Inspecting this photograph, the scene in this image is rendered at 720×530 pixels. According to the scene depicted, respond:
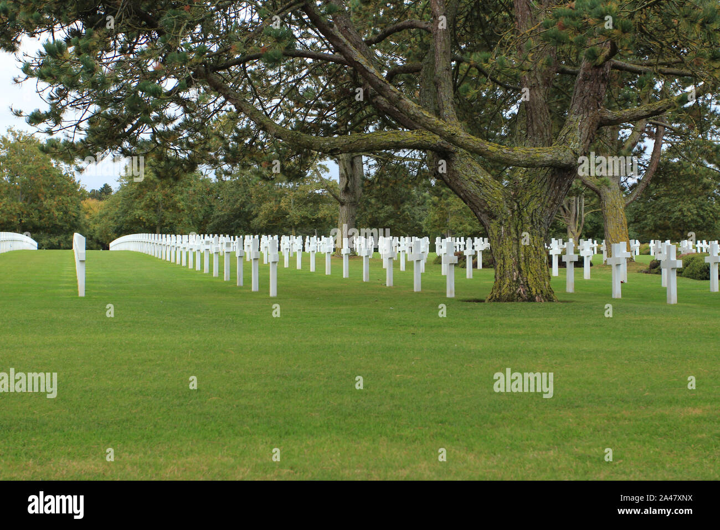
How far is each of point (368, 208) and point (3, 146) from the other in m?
39.6

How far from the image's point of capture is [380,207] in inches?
2657

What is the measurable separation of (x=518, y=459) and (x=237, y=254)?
1505cm

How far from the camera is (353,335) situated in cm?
958

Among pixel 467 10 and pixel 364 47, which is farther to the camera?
pixel 467 10

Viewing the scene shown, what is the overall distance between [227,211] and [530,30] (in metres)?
67.7

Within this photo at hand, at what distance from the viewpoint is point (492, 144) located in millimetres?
13547

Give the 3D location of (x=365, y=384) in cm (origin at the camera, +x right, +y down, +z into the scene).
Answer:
(6, 115, 657)

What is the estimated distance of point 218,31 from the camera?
13.5 metres

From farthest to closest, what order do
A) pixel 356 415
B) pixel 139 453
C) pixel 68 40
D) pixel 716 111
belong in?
pixel 716 111
pixel 68 40
pixel 356 415
pixel 139 453

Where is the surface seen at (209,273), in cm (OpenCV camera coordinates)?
(-539, 31, 2441)

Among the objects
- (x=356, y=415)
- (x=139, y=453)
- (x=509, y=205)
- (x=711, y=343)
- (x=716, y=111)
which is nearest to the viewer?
(x=139, y=453)

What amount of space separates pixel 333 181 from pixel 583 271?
45.6 m

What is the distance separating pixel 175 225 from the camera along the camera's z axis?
227 feet

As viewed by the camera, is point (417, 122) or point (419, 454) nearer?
point (419, 454)

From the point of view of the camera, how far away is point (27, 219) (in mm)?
72062

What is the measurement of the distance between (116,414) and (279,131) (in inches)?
371

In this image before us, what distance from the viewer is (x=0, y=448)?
4684mm

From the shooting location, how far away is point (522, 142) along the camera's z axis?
52.6 ft

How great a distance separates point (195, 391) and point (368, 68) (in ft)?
30.7

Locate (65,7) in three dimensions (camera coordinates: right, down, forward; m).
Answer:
(-5.51, -4.82, 12.80)

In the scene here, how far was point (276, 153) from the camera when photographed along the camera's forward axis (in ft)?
59.5

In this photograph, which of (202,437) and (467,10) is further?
(467,10)
